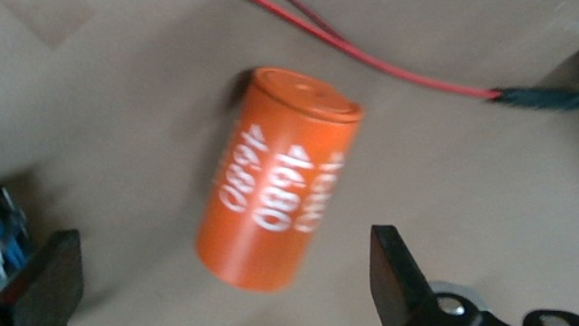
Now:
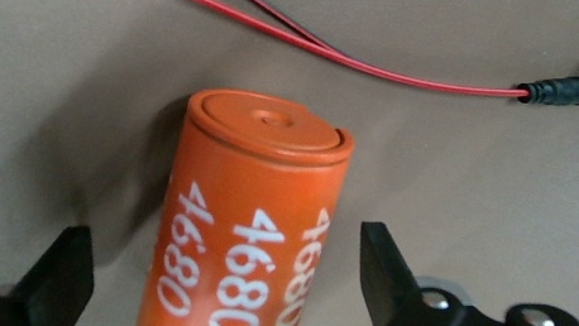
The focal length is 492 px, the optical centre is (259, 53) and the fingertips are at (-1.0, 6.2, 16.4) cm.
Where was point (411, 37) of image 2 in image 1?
[413, 44]
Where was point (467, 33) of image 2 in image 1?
[456, 46]
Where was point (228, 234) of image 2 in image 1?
[275, 159]
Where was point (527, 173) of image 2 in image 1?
[494, 158]
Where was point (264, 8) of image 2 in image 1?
[311, 15]
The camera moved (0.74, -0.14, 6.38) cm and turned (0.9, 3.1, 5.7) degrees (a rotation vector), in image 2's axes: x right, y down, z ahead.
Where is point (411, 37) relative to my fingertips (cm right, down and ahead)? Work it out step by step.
In image 1: (413, 44)
Lens distortion: small
With the camera's turn undone = (413, 44) rotated by (-0.9, -3.1, -5.7) degrees = (383, 38)
Shift in x = 383 - 411 = -28 px
Pixels from centre = 383 - 259 = 124 px
Depth = (focal length * move right - pixels from centre * move ahead) / shift = (492 * 0.74 - 124 * 6.38) / (-28) = (364.08 - 791.12) / (-28) = -427.04 / (-28) = 15.3 cm
Right of the camera = (x - centre x) * depth / focal length = (411 - 259) * 15.3 / 492 = 4.7 cm
Down from the camera = (y - centre y) * depth / focal length = (37 - 53) * 15.3 / 492 = -0.5 cm
Offset = (right, down, depth) - fingertips = (4.7, -0.5, 15.3) - (-1.0, 6.2, 16.4) = (5.7, -6.7, -1.1) cm
Between the fingers? no
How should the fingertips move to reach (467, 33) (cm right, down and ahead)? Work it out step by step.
In image 1: (456, 46)
Lens distortion: small
With the camera's turn undone = (456, 46) rotated by (-0.9, -3.1, -5.7) degrees = (424, 36)
Shift in x = 424 - 467 = -43 px
Pixels from centre = 424 - 259 = 165 px
Depth = (focal length * move right - pixels from centre * move ahead) / shift = (492 * 0.74 - 165 * 6.38) / (-43) = (364.08 - 1052.7) / (-43) = -688.62 / (-43) = 16.0 cm
Right of the camera = (x - centre x) * depth / focal length = (467 - 259) * 16.0 / 492 = 6.8 cm
Down from the camera = (y - centre y) * depth / focal length = (33 - 53) * 16.0 / 492 = -0.7 cm
Offset = (right, down, depth) - fingertips = (6.8, -0.7, 16.0) - (-1.0, 6.2, 16.4) = (7.8, -6.9, -0.4) cm
Between the fingers? no
